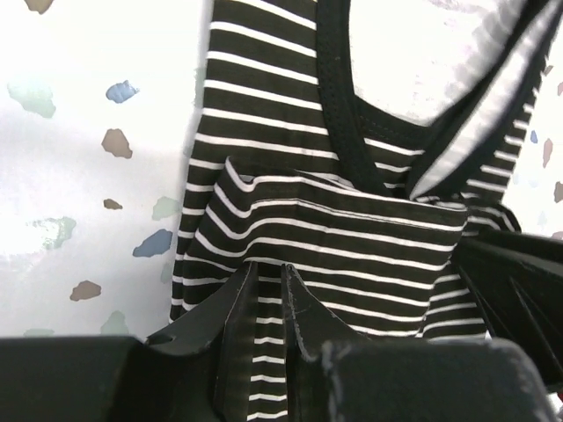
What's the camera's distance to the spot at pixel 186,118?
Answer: 12.7 cm
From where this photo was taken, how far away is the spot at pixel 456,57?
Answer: 17.5 cm
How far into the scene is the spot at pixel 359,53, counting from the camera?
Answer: 15.1 cm
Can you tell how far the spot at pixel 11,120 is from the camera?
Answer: 10.5 cm
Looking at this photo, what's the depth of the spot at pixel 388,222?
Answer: 15.8 cm
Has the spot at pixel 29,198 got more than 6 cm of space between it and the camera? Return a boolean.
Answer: true
